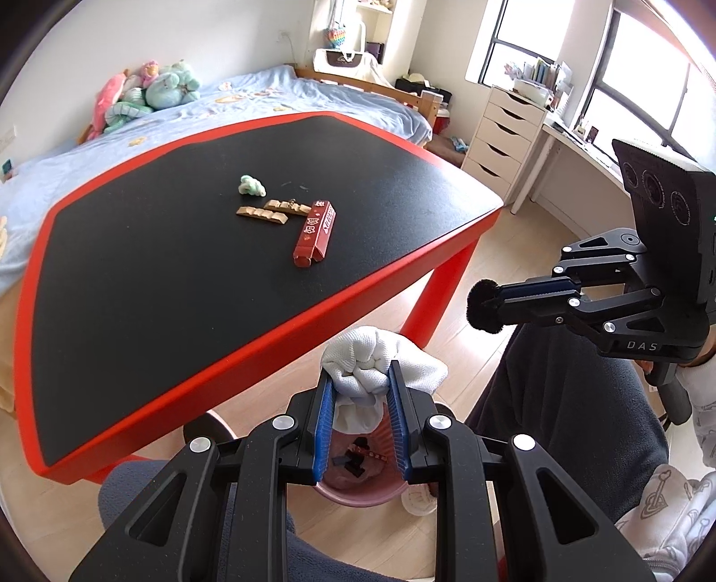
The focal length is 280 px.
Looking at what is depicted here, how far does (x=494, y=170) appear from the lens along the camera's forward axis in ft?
4.33

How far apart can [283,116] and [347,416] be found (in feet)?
2.12

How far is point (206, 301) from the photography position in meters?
0.20

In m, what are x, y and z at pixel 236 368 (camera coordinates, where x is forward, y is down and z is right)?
(0.176, 0.045, -0.087)

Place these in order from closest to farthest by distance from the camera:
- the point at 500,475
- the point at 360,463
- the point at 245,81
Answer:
the point at 500,475, the point at 360,463, the point at 245,81

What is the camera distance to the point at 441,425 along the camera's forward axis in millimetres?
74

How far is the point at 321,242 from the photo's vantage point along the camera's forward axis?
9.57 inches

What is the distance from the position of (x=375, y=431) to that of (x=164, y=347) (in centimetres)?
49.8

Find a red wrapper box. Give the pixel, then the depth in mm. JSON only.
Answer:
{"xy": [315, 233], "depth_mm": 242}

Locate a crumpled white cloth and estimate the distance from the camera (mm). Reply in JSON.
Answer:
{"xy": [380, 358], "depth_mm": 111}

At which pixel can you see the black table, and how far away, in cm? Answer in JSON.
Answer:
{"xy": [179, 269], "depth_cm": 21.1}

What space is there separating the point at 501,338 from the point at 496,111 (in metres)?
1.23

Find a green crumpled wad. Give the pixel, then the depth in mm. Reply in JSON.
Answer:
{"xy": [251, 186], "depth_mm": 279}

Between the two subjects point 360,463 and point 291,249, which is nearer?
point 291,249

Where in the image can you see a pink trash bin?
(358, 493)

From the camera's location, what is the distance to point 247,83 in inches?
41.97

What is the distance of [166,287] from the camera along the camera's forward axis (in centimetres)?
19.7

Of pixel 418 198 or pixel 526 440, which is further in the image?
pixel 418 198

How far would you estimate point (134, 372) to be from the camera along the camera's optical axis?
0.15m

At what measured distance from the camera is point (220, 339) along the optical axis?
18.0 centimetres

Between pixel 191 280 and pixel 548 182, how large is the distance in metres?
2.15

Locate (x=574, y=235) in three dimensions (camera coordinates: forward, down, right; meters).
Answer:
(1.509, -0.492, 1.540)

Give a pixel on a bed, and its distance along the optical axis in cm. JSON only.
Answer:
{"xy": [223, 103], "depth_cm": 82.0}
